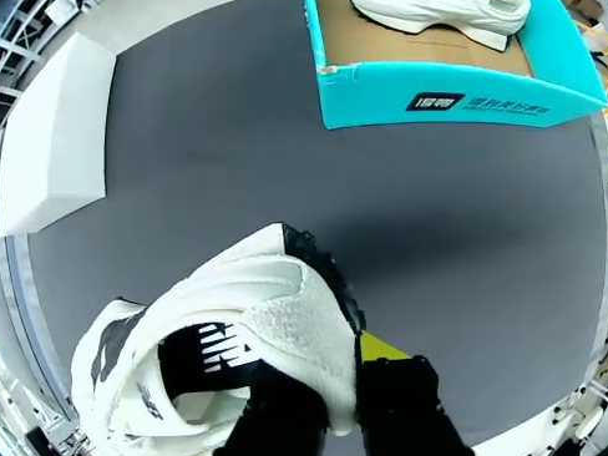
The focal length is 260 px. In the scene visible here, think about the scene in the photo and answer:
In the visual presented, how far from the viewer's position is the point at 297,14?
0.320m

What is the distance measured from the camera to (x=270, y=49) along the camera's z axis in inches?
12.94

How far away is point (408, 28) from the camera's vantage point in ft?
0.946

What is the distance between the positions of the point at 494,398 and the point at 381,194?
0.459 m

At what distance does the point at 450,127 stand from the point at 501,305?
0.294 m

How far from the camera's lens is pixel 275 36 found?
32.7 centimetres

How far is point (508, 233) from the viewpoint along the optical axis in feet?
1.017

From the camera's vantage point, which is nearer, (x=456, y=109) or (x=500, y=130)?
(x=456, y=109)

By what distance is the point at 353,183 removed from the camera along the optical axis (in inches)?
13.00

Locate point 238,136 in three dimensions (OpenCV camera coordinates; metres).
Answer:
(-0.094, -0.126, 0.341)

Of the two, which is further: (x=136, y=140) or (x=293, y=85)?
(x=136, y=140)

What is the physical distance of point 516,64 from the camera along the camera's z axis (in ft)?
0.914

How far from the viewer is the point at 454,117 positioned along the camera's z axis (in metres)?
0.289

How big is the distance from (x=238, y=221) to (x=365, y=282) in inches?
7.47

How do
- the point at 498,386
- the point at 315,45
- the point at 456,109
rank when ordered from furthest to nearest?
the point at 498,386 > the point at 456,109 > the point at 315,45

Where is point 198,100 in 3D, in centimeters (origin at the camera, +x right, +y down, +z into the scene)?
(-16.7, -19.3, 34.4)

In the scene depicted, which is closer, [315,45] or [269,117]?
[315,45]

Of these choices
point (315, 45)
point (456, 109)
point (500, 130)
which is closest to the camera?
point (315, 45)

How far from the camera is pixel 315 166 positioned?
1.094 feet

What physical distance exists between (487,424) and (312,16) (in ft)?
2.396

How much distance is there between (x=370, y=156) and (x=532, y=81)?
22.5 cm

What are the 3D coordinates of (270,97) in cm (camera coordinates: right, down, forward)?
(-5.1, -18.1, 33.4)

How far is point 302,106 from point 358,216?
0.551ft
